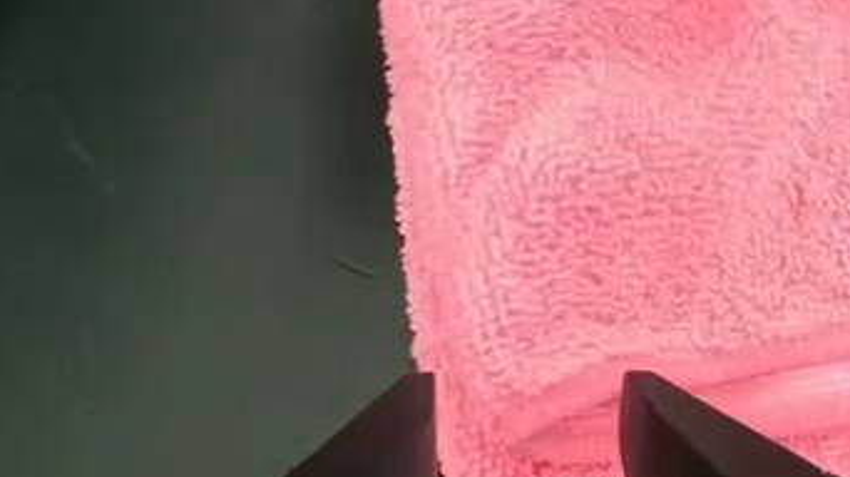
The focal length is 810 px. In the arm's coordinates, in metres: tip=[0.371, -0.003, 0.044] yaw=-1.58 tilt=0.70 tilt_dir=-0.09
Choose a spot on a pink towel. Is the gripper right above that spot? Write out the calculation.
Pink towel: at (764, 190)
Spot straight below the gripper: (508, 444)
Gap right in the image ≈ 0.048 m
Gap up in the image ≈ 0.046 m
Image right, in the arm's axes = (cos(yaw), sin(yaw)) = (cos(-1.58), sin(-1.58)) = (-0.009, -1.000)
Image up, in the arm's axes = (-sin(yaw), cos(yaw)) = (1.000, -0.009)
Move = gap right × image right + gap up × image up = 0.048 × (-0.009, -1.000) + 0.046 × (1.000, -0.009) = (0.046, -0.048) m
New position = tip + move = (0.371, -0.003) + (0.046, -0.048) = (0.417, -0.051) m
Length of the move = √(0.046² + (-0.048)²) = 0.066 m
Lined up (within 0.02 m)? 0.066 ≥ 0.02, so no
